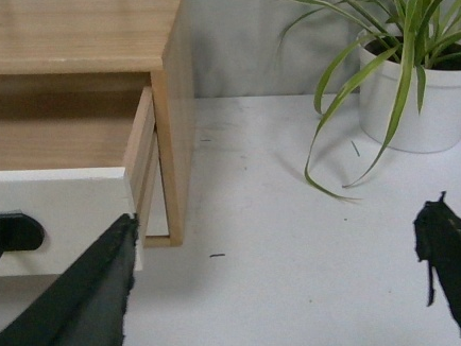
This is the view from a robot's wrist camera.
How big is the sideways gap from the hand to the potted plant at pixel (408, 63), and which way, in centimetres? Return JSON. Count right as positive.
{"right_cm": 19.6}
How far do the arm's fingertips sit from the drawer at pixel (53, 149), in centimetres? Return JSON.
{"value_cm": 30.4}
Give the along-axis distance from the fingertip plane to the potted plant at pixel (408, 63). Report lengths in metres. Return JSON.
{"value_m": 0.367}
